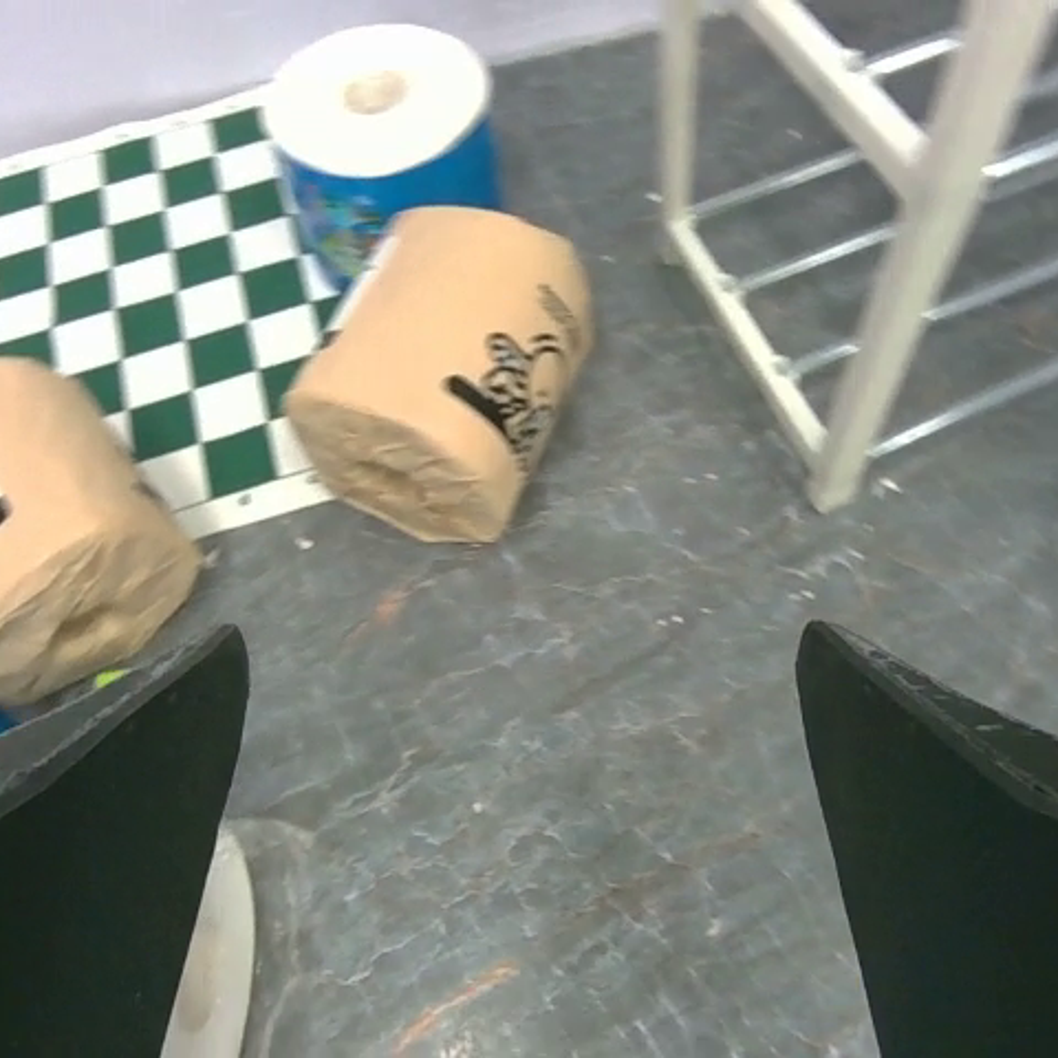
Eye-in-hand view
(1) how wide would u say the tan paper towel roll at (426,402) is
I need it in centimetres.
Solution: 10.2 cm
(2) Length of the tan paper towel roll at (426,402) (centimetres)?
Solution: 14.9 cm
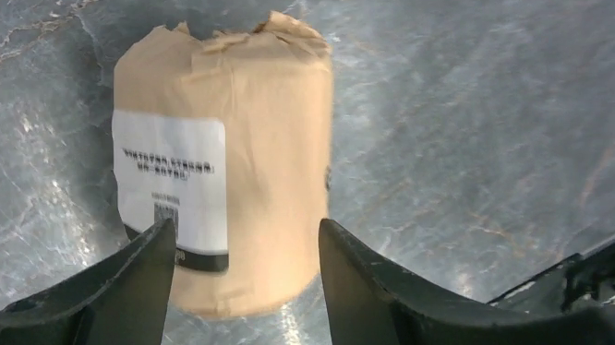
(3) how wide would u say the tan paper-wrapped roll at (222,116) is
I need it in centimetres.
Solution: 9.8 cm
